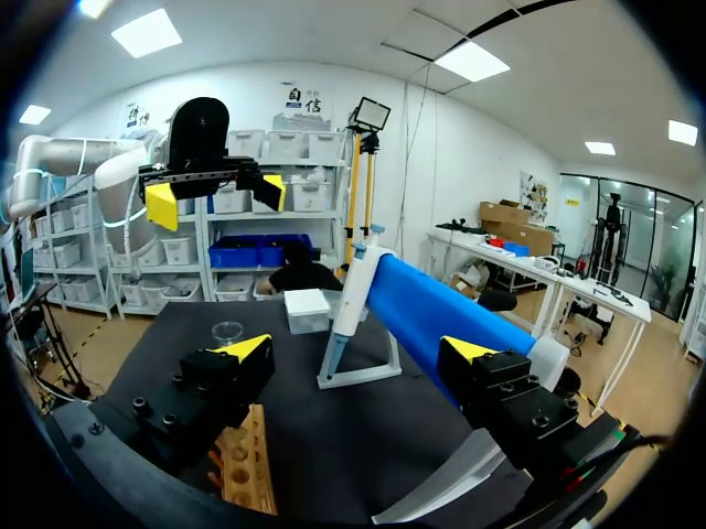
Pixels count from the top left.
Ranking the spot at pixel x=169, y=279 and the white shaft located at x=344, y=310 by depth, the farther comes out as the spot at pixel x=169, y=279.
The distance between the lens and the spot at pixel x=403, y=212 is two hundred fifty-nine centimetres.
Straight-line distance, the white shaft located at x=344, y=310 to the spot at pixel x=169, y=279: two hundred twenty-eight centimetres.
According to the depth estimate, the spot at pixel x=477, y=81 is one hundred eighty-two centimetres from the camera.
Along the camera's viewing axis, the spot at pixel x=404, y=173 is two hundred fifty centimetres out.
